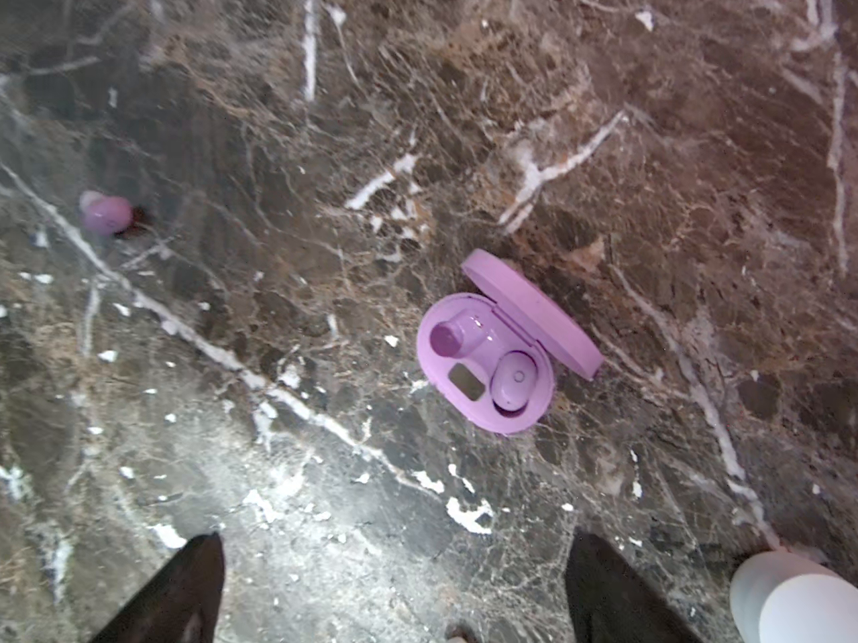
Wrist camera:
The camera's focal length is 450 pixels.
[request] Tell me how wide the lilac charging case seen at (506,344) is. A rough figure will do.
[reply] roughly 57 millimeters
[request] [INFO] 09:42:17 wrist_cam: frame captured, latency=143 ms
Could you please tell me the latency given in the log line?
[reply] 143 ms
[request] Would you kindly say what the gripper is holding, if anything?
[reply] Nothing
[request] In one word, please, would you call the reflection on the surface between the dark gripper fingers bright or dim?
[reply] Bright
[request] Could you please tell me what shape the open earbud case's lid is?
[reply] A rounded oval
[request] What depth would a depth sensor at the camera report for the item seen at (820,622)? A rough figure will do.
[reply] roughly 155 millimeters
